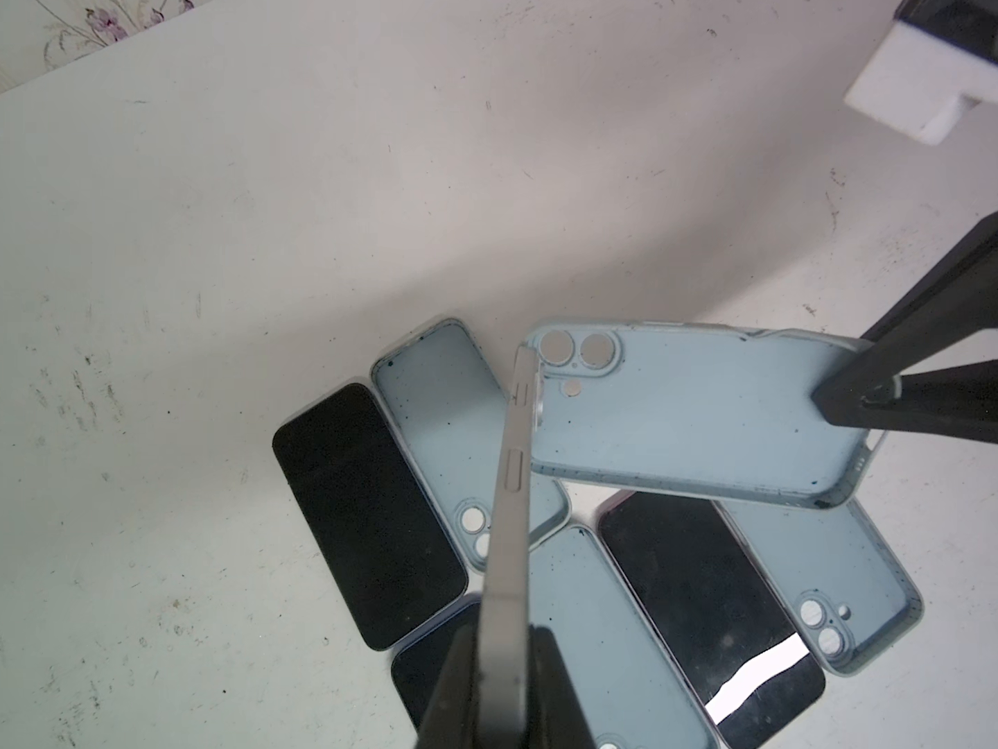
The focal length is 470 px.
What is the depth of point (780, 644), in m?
0.280
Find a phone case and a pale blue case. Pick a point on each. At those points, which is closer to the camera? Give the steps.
Phone case: pixel (677, 409), depth: about 20.1 cm
Pale blue case: pixel (820, 554), depth: about 29.3 cm
Compare the depths: 20.1 < 29.3
Closer to the camera: phone case
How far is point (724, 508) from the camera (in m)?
0.297
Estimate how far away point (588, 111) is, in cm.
35.7
